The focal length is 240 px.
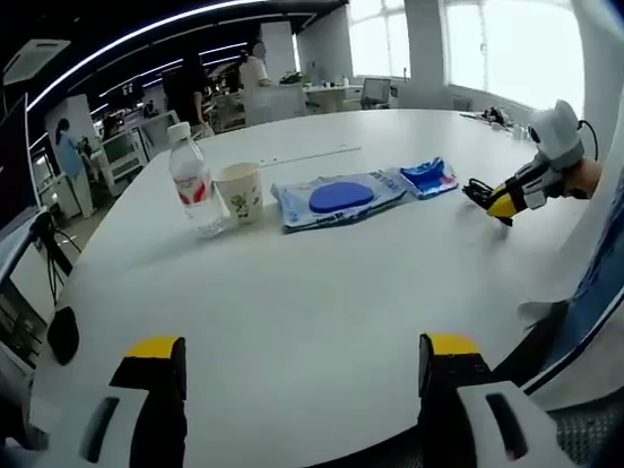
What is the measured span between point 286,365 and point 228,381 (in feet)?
0.181

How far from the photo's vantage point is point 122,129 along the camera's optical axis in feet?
6.654

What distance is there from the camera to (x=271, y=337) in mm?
212

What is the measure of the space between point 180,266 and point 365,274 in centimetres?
25.1

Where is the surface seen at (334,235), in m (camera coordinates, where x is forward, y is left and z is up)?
(0.327, -0.030, -0.002)

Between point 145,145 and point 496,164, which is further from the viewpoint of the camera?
point 145,145

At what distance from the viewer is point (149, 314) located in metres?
0.233

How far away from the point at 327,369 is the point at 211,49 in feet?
21.045

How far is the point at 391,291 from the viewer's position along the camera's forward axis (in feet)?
0.795

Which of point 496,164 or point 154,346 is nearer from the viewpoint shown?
point 154,346

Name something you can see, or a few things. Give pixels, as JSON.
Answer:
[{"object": "windows", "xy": [499, 33]}]

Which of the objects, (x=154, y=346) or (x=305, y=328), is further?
(x=305, y=328)

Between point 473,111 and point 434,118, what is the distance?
167.8 centimetres

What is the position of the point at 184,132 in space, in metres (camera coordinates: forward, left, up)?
(0.268, 0.170, 0.137)

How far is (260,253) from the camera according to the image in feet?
1.019

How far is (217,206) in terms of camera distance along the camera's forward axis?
0.340 m

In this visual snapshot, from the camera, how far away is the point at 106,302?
0.807ft

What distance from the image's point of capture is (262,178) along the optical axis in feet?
1.669
